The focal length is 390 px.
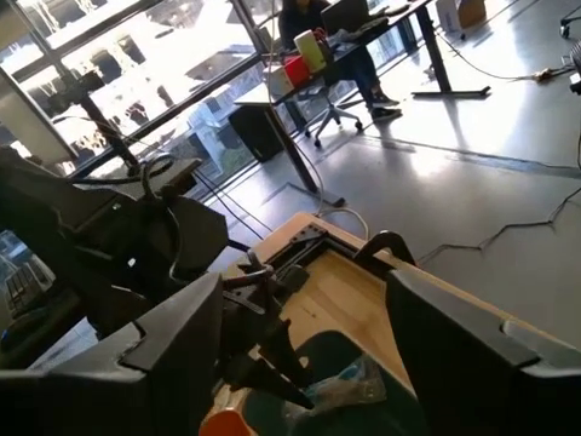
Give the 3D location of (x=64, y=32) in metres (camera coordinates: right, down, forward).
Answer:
(-1.786, -1.470, 3.008)

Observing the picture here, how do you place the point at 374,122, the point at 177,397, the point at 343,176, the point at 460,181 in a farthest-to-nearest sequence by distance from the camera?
the point at 374,122 → the point at 343,176 → the point at 460,181 → the point at 177,397

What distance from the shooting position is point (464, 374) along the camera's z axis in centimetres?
7.2

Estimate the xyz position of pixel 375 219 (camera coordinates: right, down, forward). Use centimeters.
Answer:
(48.6, 1.0, 227.7)

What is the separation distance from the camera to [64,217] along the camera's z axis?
38.0cm

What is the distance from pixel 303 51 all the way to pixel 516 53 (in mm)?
1868

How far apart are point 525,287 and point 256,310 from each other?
148.2 centimetres

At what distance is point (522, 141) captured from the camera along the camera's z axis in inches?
86.40

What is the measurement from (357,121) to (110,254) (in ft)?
10.854

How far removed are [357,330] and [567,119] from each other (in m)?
2.227

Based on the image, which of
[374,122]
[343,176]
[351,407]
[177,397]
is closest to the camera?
[177,397]

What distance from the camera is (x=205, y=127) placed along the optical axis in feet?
11.738

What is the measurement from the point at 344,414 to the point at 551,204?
1698 mm

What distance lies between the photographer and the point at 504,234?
1.732m

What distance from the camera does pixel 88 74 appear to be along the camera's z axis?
1.222 meters

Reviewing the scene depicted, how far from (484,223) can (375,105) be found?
5.965 feet

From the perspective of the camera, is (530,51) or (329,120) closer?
(530,51)

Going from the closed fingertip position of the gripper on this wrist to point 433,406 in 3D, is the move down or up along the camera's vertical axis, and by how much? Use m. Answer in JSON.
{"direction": "down", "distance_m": 0.021}

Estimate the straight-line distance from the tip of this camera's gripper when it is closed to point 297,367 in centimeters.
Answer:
28.9

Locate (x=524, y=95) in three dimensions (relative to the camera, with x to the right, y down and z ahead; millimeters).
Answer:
(1502, -790, 2571)

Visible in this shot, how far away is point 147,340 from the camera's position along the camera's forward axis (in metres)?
0.065

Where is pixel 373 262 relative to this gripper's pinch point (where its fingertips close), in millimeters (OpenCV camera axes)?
(123, 51, 514)

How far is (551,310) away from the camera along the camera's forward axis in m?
1.364

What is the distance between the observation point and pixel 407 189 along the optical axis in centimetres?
235.9

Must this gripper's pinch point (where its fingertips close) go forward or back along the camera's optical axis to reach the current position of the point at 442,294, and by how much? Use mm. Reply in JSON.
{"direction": "back", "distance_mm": 21}

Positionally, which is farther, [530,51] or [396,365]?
[530,51]

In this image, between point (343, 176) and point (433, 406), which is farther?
point (343, 176)
